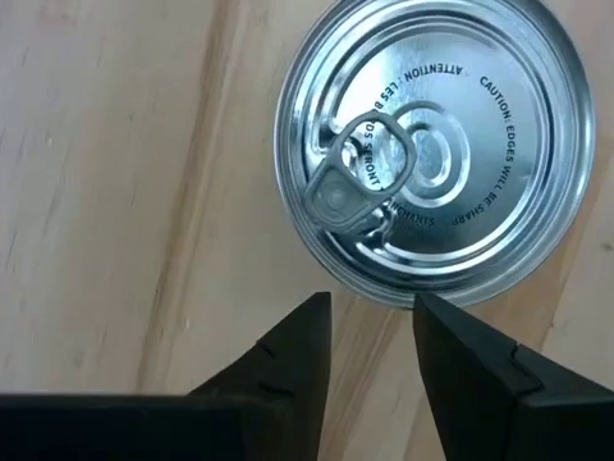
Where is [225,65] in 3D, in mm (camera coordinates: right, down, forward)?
(-24, -49, 125)

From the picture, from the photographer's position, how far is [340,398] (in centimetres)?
14.7

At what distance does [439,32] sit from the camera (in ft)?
0.37

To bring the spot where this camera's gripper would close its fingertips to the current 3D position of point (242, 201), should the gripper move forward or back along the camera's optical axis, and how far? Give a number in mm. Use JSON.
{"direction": "forward", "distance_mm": 24}

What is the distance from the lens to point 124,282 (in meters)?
0.13

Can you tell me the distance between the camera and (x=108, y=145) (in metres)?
0.12

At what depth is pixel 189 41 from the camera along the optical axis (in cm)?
12.3

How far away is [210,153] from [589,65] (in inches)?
5.25

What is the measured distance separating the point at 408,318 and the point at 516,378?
0.279 feet

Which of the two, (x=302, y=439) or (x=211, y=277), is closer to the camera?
(x=302, y=439)

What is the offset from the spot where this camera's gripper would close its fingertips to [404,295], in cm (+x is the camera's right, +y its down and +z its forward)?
(1.1, -0.1, 1.3)

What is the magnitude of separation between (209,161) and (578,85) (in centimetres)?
11.2

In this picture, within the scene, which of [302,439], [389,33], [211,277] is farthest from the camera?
[211,277]

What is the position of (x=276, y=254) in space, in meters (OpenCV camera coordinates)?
(-0.010, 0.008, 0.136)

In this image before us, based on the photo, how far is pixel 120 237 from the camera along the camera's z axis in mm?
129

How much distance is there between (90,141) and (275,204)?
5.6cm

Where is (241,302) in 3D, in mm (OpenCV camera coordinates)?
(-21, 24, 137)

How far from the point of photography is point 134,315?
13.3cm

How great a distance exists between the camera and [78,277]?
0.426ft

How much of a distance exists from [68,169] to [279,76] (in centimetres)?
6.8

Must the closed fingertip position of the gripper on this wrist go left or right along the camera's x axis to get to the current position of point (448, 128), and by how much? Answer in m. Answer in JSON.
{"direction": "right", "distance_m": 0.022}

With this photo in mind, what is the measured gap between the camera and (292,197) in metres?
0.12

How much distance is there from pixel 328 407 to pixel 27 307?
0.331ft

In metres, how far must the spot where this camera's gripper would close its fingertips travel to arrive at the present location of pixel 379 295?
0.01

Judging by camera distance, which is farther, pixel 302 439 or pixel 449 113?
pixel 449 113

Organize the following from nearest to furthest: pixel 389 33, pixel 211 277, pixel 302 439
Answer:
pixel 302 439 → pixel 389 33 → pixel 211 277

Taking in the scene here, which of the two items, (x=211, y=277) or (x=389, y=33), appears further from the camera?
(x=211, y=277)
